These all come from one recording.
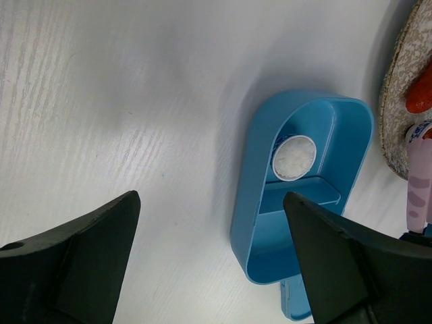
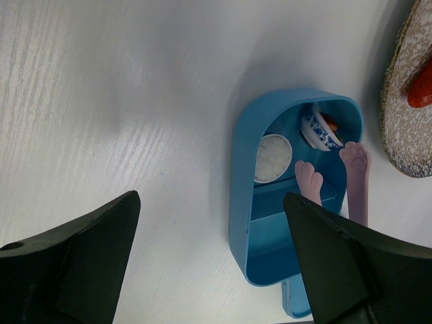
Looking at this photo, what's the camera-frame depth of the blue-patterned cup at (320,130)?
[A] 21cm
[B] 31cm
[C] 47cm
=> [A] 21cm
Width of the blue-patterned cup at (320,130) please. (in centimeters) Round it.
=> 2cm
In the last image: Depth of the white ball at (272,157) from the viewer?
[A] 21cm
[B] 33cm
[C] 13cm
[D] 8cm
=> [A] 21cm
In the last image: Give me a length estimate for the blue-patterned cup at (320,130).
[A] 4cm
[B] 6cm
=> [A] 4cm
